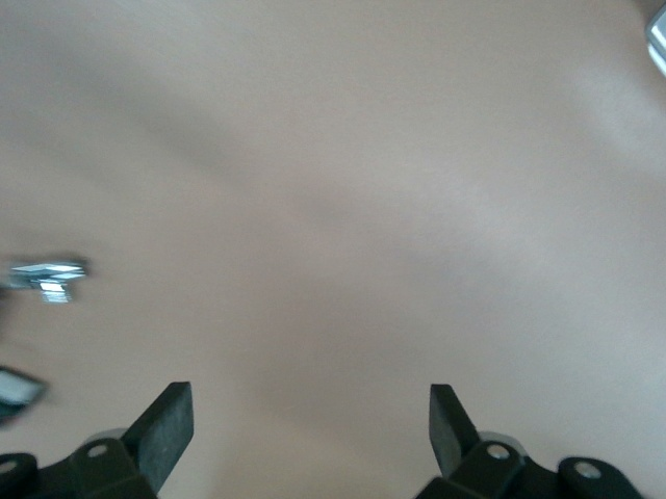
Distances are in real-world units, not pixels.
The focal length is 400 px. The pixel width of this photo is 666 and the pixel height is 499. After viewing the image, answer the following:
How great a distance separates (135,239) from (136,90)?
0.122m

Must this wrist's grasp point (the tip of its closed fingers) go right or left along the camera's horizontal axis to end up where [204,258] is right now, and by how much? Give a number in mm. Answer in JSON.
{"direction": "left", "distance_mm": 108}

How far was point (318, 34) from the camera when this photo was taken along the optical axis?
12.23 inches

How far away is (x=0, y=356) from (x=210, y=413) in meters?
0.199

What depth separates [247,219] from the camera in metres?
0.354

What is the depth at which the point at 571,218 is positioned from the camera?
1.272 feet

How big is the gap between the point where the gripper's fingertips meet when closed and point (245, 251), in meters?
0.221

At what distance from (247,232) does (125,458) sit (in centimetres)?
26.8

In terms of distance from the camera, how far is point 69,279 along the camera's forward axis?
352 mm

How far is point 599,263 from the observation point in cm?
40.8

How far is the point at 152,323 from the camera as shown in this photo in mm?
377

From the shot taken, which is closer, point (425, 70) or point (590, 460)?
point (590, 460)

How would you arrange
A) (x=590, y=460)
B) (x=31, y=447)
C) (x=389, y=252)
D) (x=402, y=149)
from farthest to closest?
(x=31, y=447)
(x=389, y=252)
(x=402, y=149)
(x=590, y=460)

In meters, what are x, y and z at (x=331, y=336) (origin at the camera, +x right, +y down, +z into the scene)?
(-0.005, 0.082, 0.404)

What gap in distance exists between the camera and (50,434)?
40.5cm

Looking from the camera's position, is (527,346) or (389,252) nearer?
(389,252)

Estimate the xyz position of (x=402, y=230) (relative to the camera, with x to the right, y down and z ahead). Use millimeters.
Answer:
(61, -22, 373)

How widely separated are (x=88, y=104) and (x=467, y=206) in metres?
0.327

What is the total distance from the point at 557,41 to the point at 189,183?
32.8 centimetres

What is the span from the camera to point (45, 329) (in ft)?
1.202

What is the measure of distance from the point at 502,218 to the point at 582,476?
1.033ft

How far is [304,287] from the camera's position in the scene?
382 millimetres

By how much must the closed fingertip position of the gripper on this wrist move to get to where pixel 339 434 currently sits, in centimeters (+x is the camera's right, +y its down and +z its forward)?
(1.4, 13.9, 28.4)

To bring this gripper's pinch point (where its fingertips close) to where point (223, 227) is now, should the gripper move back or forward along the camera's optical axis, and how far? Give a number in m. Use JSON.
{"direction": "forward", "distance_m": 0.189}

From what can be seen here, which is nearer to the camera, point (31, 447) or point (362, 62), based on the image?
point (362, 62)

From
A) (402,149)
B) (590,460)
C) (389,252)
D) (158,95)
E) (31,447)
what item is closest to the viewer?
(590,460)

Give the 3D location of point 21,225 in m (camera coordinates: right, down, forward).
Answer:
(-0.263, -0.024, 0.333)
